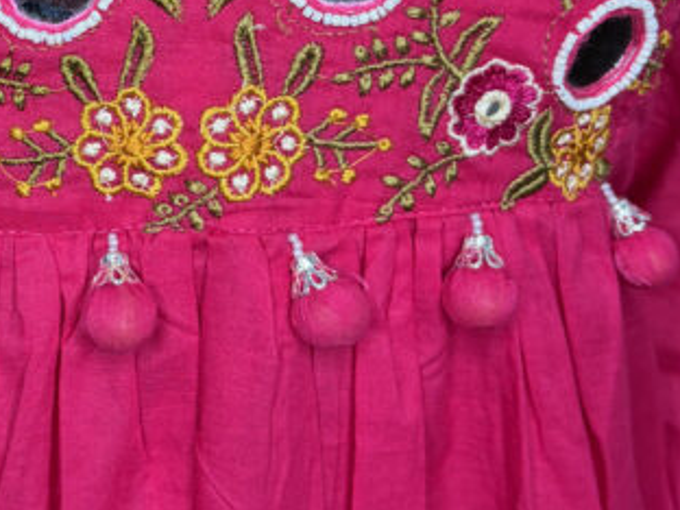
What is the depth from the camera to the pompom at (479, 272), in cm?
43.2
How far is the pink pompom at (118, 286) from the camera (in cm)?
43.5
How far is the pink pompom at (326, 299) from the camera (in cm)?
42.0
